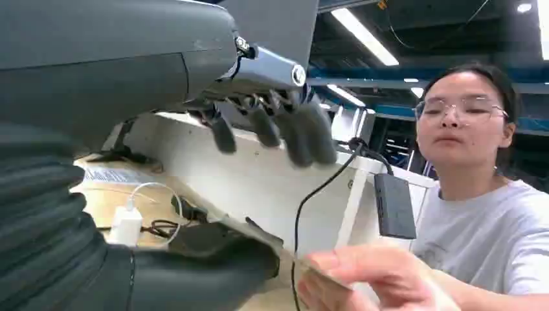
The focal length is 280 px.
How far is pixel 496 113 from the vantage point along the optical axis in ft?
1.70
